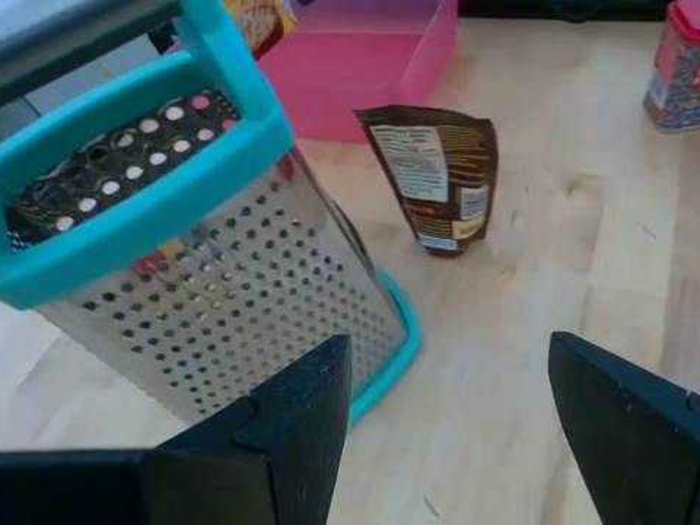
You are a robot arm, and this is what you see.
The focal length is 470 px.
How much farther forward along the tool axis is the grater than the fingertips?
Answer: 0.047 m.
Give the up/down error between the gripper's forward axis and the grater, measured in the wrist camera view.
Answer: Up 0.018 m.
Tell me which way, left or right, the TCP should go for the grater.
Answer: Left.
